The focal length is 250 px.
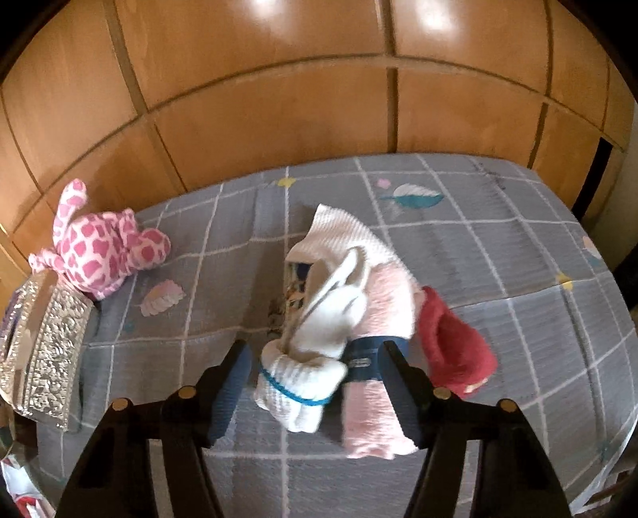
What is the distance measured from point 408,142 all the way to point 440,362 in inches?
14.84

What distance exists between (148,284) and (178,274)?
0.049m

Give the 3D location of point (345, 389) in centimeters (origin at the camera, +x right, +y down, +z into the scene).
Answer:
(1.9, 6.7, 13.6)

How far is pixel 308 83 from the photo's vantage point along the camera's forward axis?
27.5 cm

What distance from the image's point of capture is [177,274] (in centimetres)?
25.4

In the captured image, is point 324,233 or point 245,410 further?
point 324,233

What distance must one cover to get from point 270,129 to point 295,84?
0.084m

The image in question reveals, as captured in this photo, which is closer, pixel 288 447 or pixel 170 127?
pixel 288 447

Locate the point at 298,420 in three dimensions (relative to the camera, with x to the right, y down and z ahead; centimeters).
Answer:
(-0.9, 8.3, 12.7)

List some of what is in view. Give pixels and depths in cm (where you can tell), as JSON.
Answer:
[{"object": "pink towel", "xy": [382, 398]}, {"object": "pink spotted plush", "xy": [99, 247]}, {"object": "silver glittery box", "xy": [44, 358]}, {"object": "wooden panelled headboard", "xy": [278, 111], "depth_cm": 30.7}, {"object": "white cloth", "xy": [339, 235], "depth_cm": 21.9}, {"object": "blue band", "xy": [292, 395]}]

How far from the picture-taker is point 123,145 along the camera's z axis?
0.934ft

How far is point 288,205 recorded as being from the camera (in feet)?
0.966

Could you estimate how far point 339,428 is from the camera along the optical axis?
0.479 feet

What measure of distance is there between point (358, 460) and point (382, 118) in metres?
0.438

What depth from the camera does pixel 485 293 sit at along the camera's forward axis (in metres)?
0.189

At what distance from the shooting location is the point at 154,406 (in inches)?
2.59

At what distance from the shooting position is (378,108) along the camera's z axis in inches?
12.25

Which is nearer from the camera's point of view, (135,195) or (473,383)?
(473,383)
